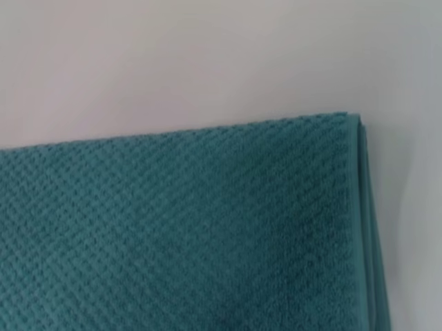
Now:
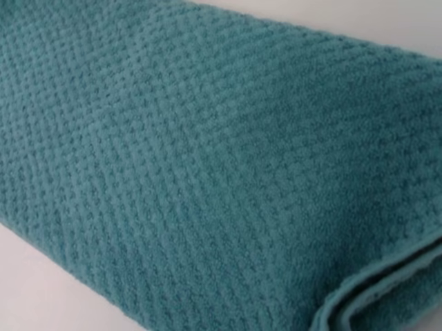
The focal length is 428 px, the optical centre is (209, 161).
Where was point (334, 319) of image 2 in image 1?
out of view
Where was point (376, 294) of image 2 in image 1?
out of view
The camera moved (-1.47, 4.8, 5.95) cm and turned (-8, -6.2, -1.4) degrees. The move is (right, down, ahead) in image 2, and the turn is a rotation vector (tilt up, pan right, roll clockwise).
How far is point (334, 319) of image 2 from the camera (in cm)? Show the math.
In image 1: out of view, so can't triangulate
Depth ≈ 18.1 cm
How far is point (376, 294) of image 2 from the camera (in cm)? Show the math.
In image 1: out of view, so can't triangulate
Depth ≈ 18.2 cm
